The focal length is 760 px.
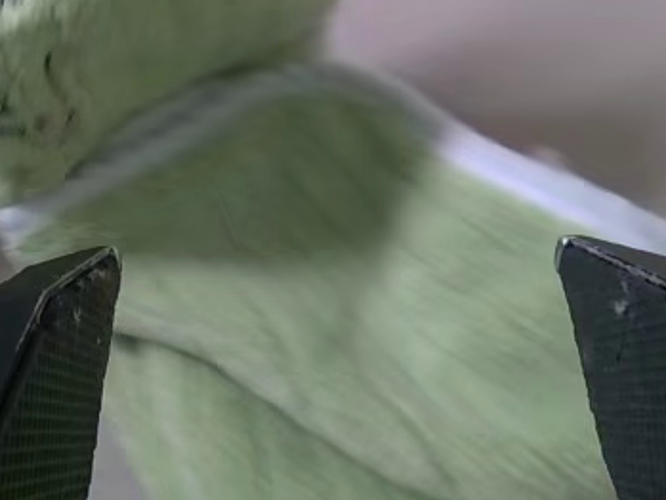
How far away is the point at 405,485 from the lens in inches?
6.29

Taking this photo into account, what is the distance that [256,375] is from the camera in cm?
18.3

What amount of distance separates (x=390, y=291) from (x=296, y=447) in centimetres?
4.5

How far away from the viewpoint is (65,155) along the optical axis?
0.182 meters

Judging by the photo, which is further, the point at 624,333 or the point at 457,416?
the point at 457,416

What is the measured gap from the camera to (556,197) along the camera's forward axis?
0.186 m

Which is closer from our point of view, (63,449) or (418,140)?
(63,449)

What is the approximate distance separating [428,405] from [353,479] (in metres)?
0.023

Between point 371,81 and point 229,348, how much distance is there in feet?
0.284

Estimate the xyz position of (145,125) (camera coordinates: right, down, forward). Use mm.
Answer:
(-49, -33, 197)

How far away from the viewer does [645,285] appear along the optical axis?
0.083 meters

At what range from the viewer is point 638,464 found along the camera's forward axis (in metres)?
0.086

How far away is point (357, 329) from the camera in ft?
0.609

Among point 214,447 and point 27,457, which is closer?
point 27,457

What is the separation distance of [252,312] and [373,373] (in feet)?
0.118

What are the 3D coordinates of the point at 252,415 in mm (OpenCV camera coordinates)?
(-19, 39, 180)

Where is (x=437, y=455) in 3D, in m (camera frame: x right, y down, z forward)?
(0.022, 0.043, 0.161)

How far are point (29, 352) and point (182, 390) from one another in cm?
12.1

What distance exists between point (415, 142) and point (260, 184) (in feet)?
0.143

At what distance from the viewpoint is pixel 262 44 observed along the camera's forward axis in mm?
197

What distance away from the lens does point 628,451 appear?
3.47 inches

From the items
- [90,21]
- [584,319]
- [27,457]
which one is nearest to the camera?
[27,457]

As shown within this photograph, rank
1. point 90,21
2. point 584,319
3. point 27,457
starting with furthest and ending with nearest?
1. point 90,21
2. point 584,319
3. point 27,457
